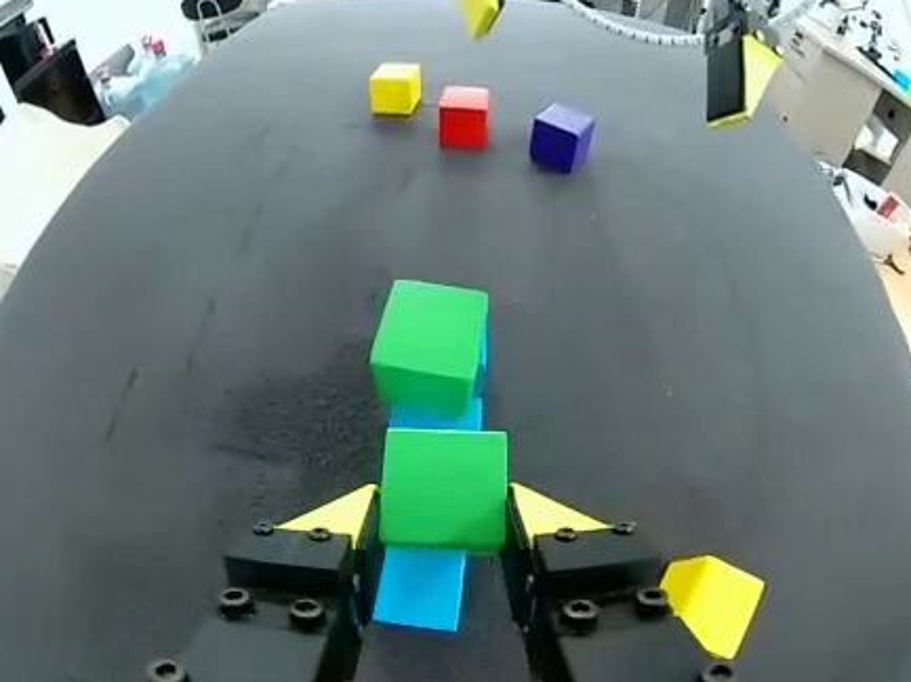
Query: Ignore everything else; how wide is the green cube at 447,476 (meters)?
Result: 0.030 m
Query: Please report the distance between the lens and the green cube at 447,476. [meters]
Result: 0.103 m
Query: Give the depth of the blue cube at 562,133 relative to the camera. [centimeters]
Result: 24.3 cm
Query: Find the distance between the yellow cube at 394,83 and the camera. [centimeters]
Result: 28.0 cm
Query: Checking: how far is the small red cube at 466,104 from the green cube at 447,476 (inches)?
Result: 9.1 in
